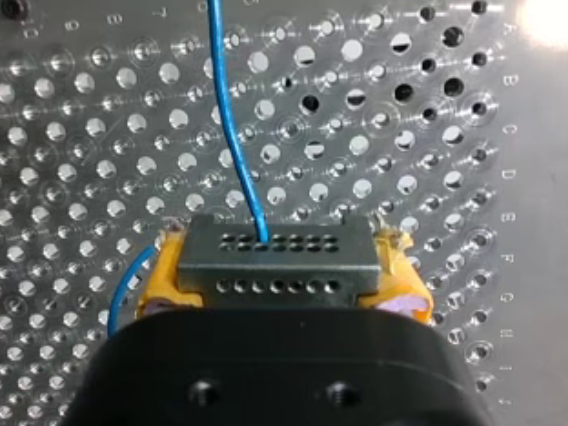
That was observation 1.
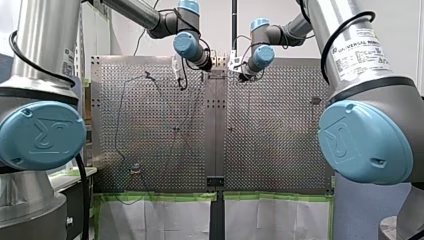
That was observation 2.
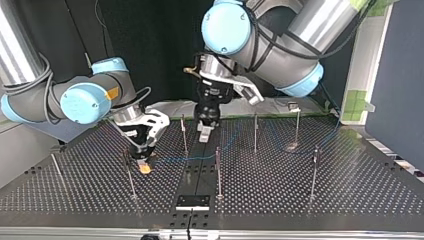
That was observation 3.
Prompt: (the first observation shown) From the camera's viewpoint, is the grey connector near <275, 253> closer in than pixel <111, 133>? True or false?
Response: True

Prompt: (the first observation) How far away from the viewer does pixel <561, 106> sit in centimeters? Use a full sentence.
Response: The z-distance from the camera to pixel <561, 106> is 24.7 centimetres.

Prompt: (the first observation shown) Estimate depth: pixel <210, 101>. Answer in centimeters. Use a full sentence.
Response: The estimated depth of pixel <210, 101> from the camera is 26.5 centimetres.

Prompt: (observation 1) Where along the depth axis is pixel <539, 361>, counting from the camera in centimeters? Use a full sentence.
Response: Relative to the camera, pixel <539, 361> sits at a depth of 28.9 centimetres.

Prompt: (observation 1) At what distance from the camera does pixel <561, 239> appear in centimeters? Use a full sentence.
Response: Pixel <561, 239> appears at a camera distance of 26.7 centimetres.

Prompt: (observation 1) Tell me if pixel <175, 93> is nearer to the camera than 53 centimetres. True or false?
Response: True

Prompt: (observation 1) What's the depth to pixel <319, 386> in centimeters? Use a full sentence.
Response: Pixel <319, 386> is at a depth of 7.4 centimetres.

